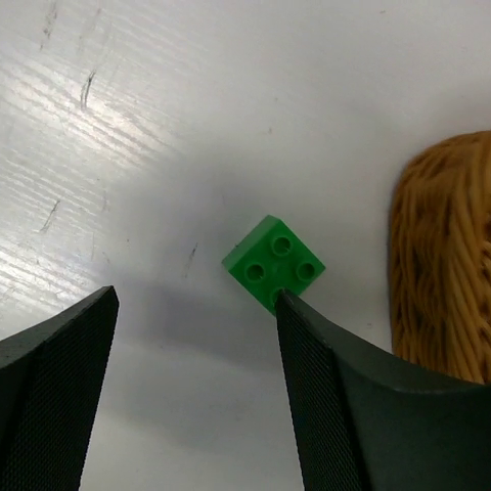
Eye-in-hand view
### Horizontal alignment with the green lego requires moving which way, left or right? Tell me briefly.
Right!

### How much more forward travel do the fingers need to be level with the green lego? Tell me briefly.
I'd say 0.8 in.

